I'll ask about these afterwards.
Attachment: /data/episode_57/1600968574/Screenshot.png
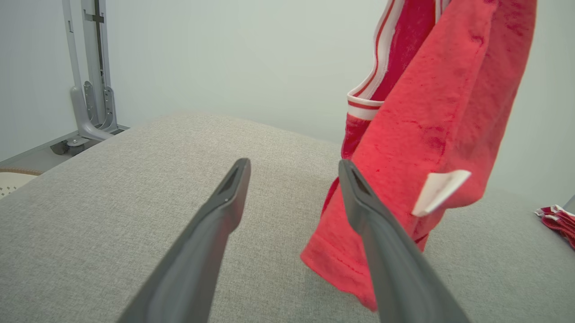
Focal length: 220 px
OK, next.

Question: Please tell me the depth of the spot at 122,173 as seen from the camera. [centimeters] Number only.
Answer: 28.6

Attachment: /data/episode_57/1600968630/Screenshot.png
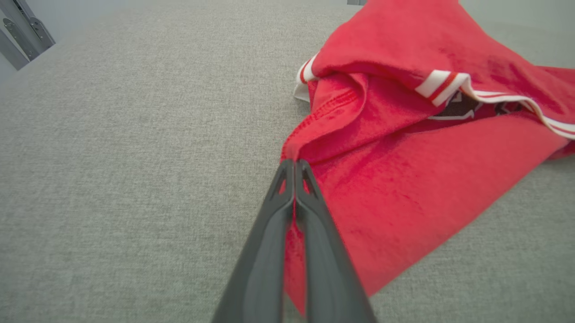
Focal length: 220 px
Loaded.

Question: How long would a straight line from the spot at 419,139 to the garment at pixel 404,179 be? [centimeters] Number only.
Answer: 3.4

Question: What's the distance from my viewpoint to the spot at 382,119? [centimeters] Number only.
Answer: 13.2

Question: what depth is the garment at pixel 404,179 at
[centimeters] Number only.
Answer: 12.7

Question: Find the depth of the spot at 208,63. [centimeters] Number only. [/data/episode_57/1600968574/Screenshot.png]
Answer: 79.6

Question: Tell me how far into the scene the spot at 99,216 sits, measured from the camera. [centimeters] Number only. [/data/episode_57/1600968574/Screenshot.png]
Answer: 22.6

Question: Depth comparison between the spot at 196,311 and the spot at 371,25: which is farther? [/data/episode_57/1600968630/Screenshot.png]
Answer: spot at 371,25

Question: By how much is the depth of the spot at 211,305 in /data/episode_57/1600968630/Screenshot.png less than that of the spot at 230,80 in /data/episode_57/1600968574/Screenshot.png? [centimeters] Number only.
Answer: 70.7

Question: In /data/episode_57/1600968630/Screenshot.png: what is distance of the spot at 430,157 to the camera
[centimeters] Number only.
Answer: 13.4

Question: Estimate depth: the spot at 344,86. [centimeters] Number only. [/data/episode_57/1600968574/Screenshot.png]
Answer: 77.8

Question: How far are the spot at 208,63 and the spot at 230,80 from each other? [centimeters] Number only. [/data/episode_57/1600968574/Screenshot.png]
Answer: 9.7

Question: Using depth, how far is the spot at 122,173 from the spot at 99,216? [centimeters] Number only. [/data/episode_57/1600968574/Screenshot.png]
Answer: 7.5

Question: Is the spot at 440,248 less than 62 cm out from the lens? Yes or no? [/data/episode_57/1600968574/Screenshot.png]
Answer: Yes

